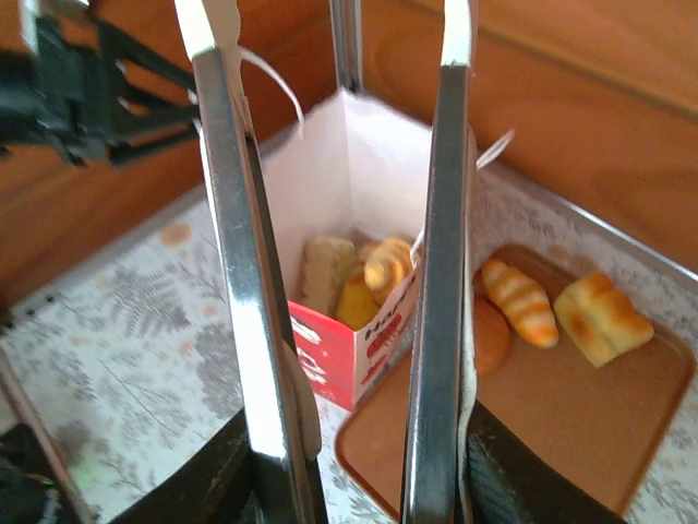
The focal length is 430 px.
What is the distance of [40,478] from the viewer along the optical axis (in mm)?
460

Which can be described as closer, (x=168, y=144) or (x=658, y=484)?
(x=168, y=144)

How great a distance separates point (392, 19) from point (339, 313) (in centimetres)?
52.3

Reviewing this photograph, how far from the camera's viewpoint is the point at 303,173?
1.342ft

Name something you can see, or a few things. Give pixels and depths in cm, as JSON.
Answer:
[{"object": "round brown bun", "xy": [491, 336], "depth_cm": 49.0}, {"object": "squarish loaf", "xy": [603, 317], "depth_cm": 46.6}, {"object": "striped roll", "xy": [521, 300], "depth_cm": 52.1}]

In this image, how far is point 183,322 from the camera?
0.574 metres

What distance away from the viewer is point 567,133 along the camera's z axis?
0.604 meters

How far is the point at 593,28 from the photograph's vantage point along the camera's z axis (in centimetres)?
49.7

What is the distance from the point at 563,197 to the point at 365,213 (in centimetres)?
35.2

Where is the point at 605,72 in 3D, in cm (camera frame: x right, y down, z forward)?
(31.5, -23.8, 51.8)

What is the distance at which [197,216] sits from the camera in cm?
67.4

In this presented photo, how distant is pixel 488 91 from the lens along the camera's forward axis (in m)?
0.655

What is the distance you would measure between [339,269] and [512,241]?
287mm

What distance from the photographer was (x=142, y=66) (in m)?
0.258

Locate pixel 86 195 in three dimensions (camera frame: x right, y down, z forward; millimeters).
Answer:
(-388, -103, 619)

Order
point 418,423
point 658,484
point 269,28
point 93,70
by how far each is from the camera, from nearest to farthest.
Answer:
point 418,423 < point 93,70 < point 658,484 < point 269,28

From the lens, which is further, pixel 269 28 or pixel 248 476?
pixel 269 28

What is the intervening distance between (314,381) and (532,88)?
50.0 centimetres
